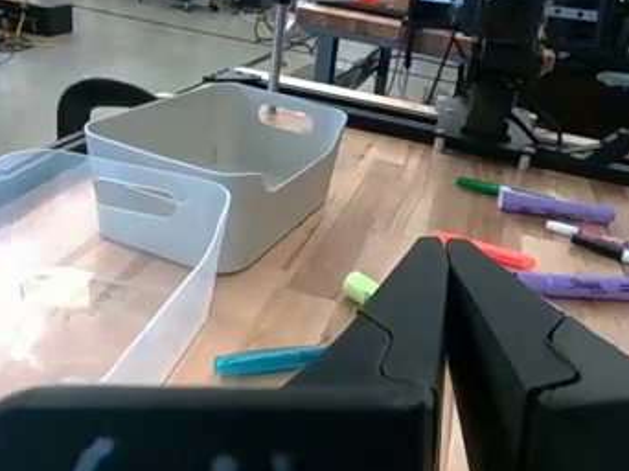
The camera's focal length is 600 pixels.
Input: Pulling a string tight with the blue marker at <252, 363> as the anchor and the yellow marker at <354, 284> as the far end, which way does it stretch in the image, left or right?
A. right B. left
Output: A
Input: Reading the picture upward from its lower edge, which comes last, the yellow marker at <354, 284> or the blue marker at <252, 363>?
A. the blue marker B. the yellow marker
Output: B
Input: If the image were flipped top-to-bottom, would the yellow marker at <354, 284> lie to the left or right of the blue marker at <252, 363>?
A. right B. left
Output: A
